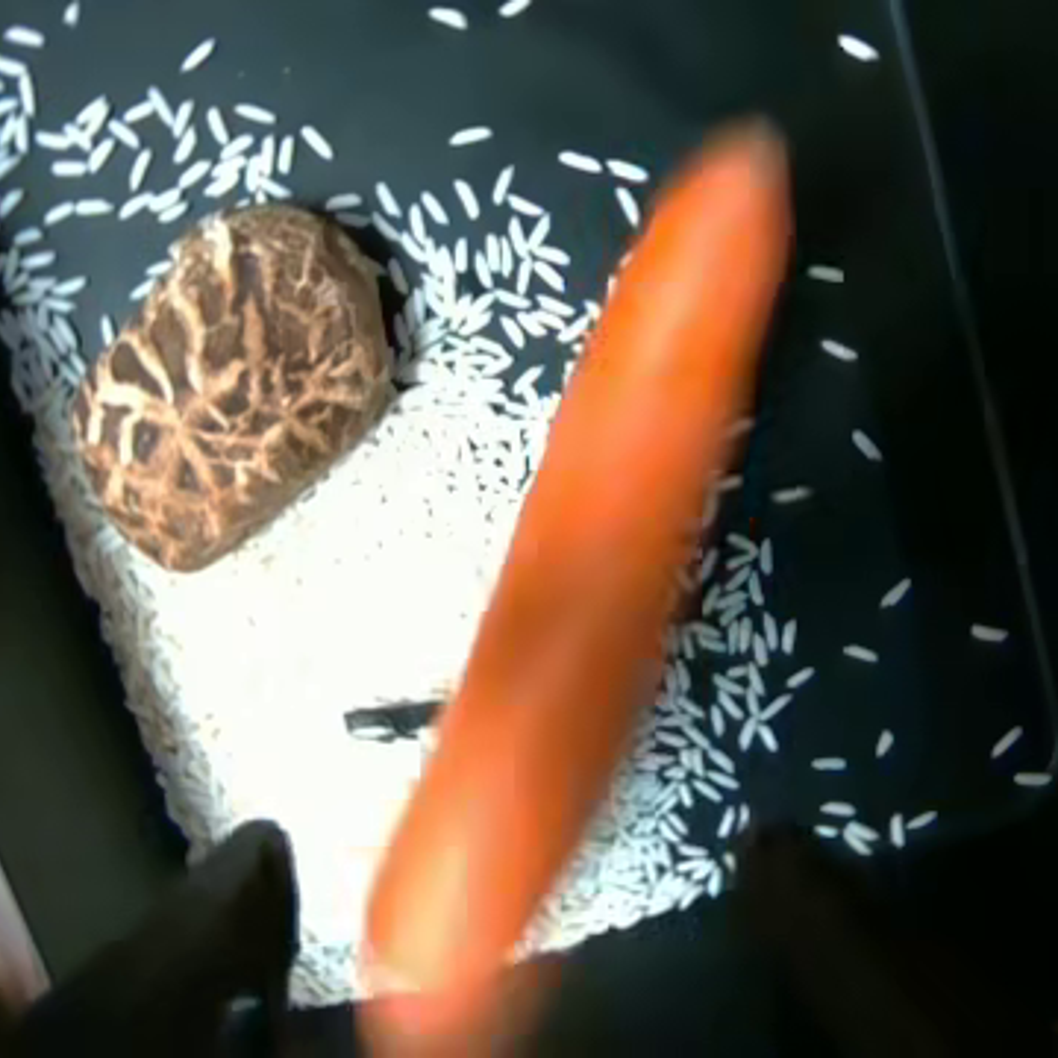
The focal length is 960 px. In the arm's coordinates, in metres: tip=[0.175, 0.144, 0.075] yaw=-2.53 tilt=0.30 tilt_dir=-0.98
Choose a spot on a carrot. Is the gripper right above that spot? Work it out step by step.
Carrot: pixel (562, 659)
Going straight down, the gripper lands at: (513, 690)
Offset right in the picture ~ 0.008 m
Offset up in the picture ~ 0.005 m
Picture right, in the arm's axes = (cos(yaw), sin(yaw)) = (cos(-2.53), sin(-2.53)) = (-0.819, -0.574)
Picture up, in the arm's axes = (-sin(yaw), cos(yaw)) = (0.574, -0.819)
Move = offset right * picture right + offset up * picture up = 0.008 * (-0.819, -0.574) + 0.005 * (0.574, -0.819) = (-0.004, -0.009) m
Target = tip + move = (0.175, 0.144) + (-0.004, -0.009) = (0.171, 0.135) m
Length of the move = sqrt((-0.004)**2 + (-0.009)**2) = 0.010 m
Lined up (within 0.02 m)? 0.010 < 0.02, so yes
